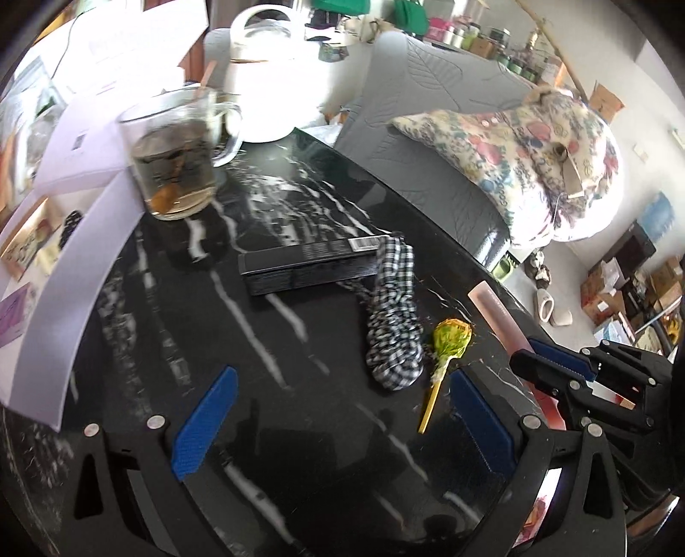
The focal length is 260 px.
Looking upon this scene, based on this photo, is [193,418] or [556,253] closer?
[193,418]

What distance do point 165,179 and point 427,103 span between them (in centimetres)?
42.3

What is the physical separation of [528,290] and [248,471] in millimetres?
1669

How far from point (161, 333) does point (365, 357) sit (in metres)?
0.14

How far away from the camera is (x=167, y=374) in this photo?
0.443ft

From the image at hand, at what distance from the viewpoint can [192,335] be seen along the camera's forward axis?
0.15m

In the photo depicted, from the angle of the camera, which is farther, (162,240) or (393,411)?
(162,240)

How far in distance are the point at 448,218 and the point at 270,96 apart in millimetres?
316

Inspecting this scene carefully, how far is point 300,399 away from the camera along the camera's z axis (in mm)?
144

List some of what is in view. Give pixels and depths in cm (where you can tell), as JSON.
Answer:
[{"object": "green-wrapped lollipop", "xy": [451, 338], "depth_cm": 15.6}, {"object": "rolled checked cloth", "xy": [392, 317], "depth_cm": 15.5}, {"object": "flat black box", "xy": [308, 266], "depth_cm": 17.0}, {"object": "pale box", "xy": [77, 266]}, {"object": "grey sofa", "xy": [389, 154], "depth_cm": 42.6}, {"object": "white kettle", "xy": [266, 86], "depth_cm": 23.2}]

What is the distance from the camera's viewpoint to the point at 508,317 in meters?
0.15

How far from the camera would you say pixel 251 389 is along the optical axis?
14.2 cm

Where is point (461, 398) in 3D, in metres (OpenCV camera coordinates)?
(0.051, 0.046, 0.096)

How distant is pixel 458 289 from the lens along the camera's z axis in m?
0.21

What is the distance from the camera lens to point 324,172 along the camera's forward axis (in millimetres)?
281

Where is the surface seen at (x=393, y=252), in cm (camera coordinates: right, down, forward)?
(3.3, -2.4, 16.3)

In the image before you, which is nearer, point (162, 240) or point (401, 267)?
point (401, 267)

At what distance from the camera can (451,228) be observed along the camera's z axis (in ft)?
1.27
